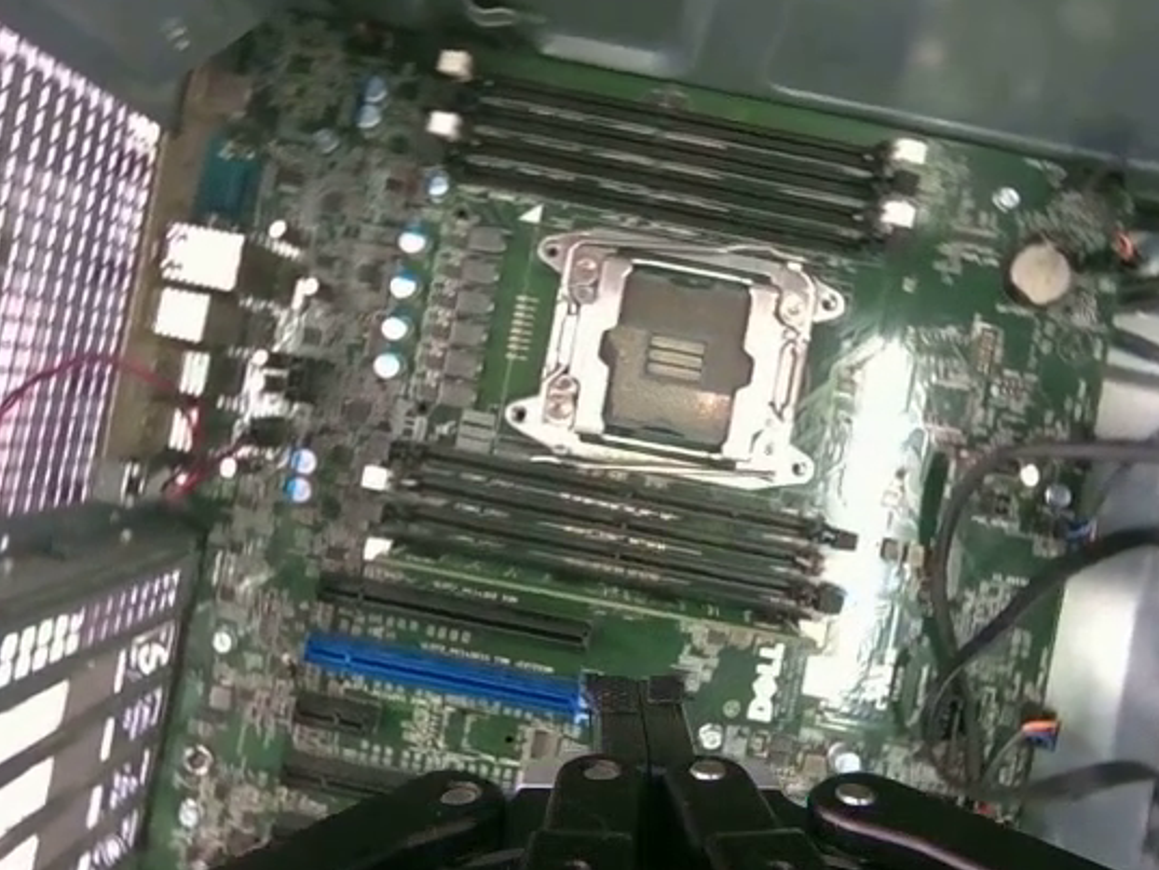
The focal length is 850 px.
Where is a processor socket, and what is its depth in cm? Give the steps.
Pixel: (676, 359)
Edge pixels: (550, 333), (801, 377)
Apparent span = sqrt((801 - 550)^2 + (377 - 333)^2) = 255 px
True span ≈ 8.4 cm
Distance from the camera = focal length * true span / apparent span = 850 * 8.4 / 255 = 28.0 cm
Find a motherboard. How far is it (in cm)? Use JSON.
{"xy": [620, 387], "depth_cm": 28.2}
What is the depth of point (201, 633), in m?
0.28
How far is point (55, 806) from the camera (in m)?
0.23
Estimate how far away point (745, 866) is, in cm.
8.3
